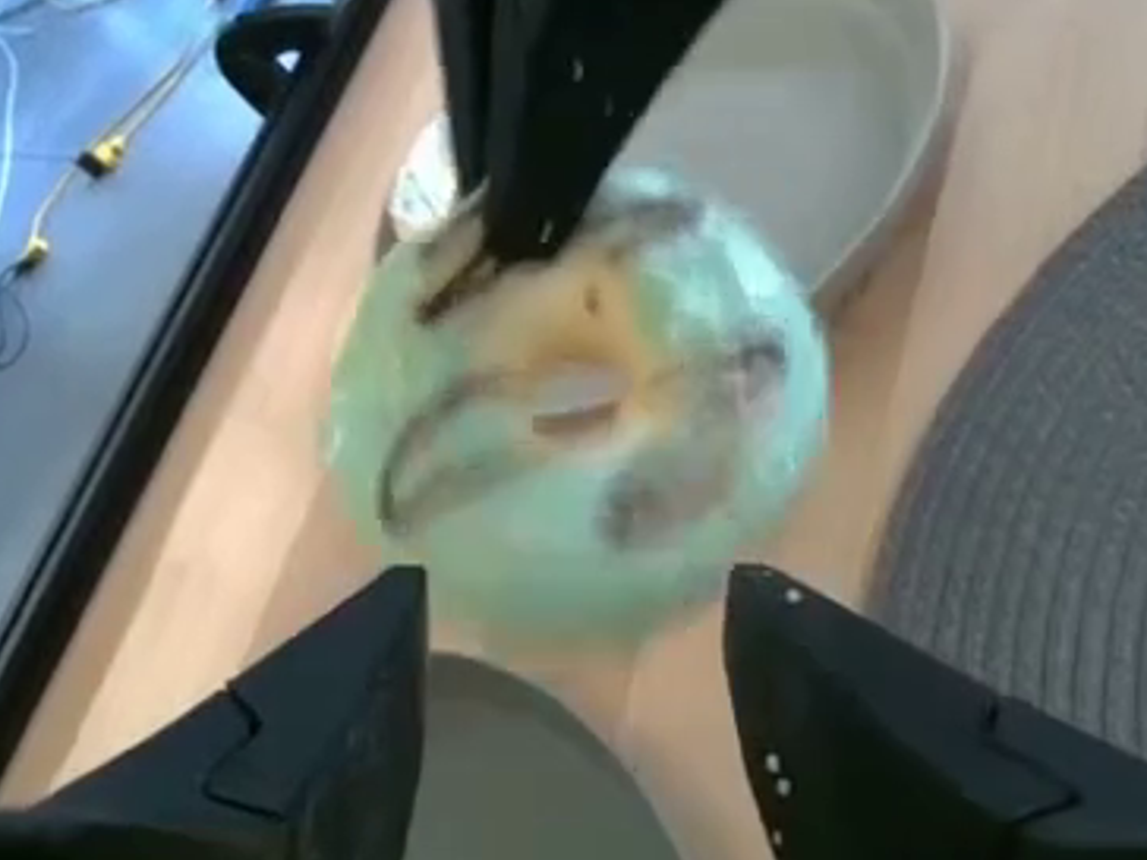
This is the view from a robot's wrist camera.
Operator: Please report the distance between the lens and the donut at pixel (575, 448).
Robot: Approximately 15.0 centimetres.
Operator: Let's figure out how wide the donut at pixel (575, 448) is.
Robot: roughly 7.6 centimetres
